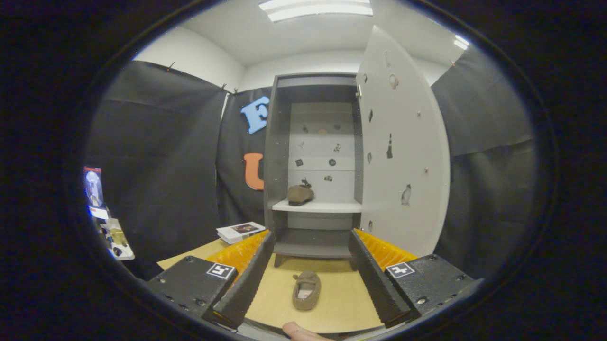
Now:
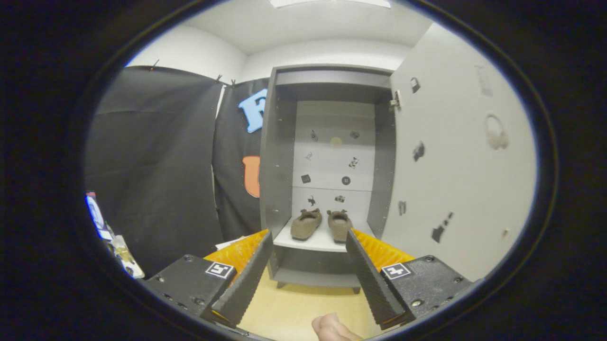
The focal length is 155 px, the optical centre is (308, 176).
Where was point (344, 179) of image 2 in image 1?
[330, 161]
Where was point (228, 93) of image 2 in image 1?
[231, 100]
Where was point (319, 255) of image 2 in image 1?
[315, 232]
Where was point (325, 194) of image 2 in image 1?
[315, 175]
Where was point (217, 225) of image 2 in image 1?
[217, 218]
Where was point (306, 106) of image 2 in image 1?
[298, 107]
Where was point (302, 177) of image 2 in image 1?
[296, 161]
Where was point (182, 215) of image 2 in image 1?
[184, 206]
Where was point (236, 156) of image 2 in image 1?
[238, 153]
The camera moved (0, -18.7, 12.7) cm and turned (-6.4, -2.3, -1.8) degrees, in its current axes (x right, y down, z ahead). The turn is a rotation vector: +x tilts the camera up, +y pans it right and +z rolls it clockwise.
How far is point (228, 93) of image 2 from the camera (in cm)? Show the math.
In image 1: (231, 100)
Lens distortion: too large to triangulate
Depth: about 96.0 cm
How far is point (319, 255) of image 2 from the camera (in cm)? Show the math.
In image 1: (315, 232)
Lens distortion: too large to triangulate
Depth: about 67.2 cm
